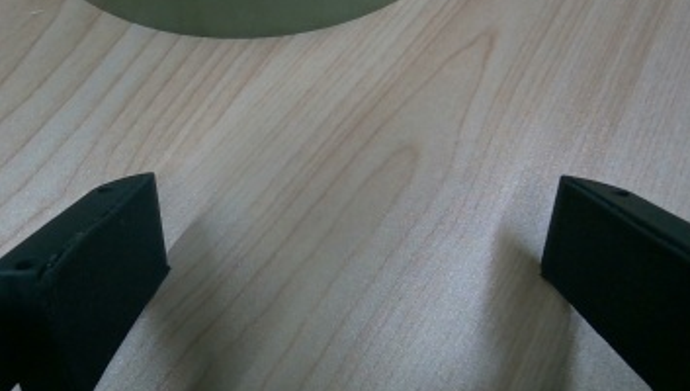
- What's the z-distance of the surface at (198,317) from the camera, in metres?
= 0.092
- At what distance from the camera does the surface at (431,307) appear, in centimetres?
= 9.6
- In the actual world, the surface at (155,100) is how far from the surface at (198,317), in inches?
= 2.4
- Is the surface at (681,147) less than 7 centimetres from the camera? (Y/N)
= N
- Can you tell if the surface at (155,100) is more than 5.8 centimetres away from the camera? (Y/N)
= Y
